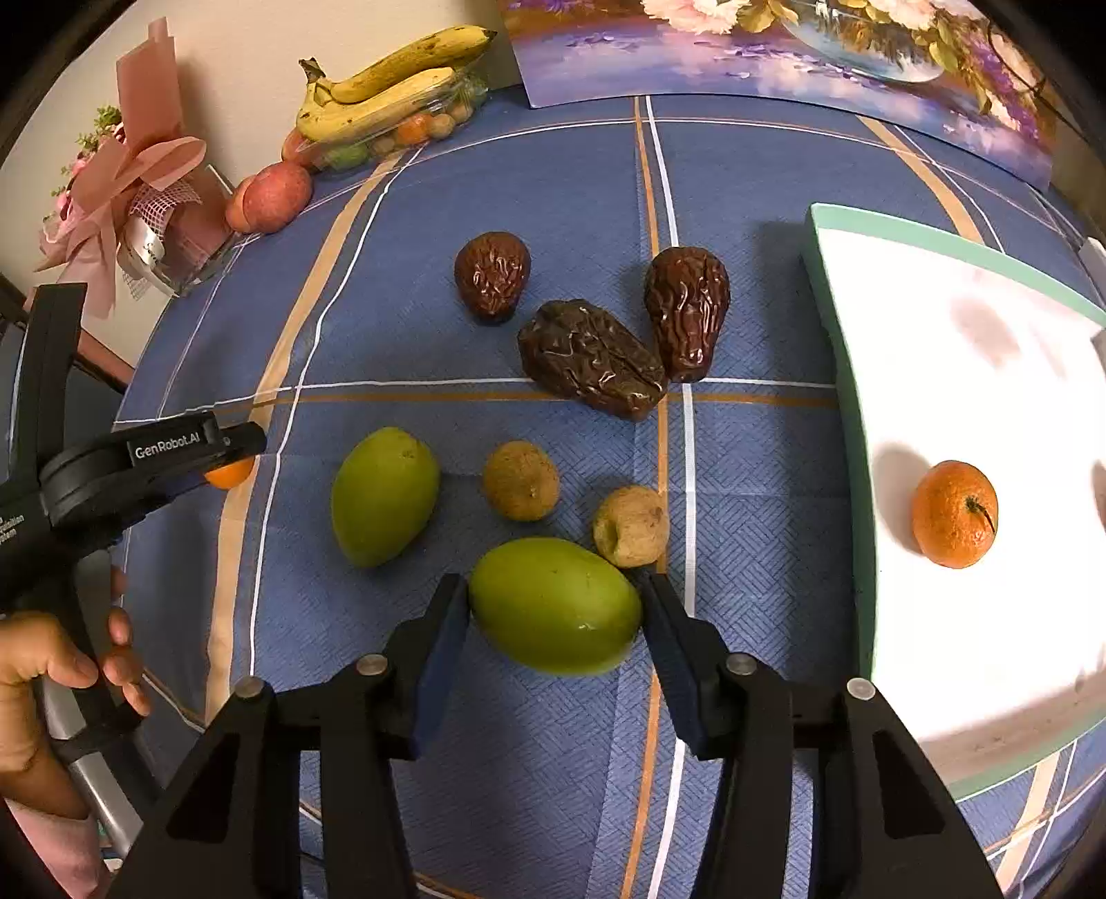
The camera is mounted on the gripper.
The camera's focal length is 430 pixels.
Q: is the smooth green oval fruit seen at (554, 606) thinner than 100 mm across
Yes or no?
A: Yes.
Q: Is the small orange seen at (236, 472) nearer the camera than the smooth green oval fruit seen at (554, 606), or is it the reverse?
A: The smooth green oval fruit, I think.
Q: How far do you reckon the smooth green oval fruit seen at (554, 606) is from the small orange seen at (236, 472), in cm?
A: I'd say 19.7 cm.
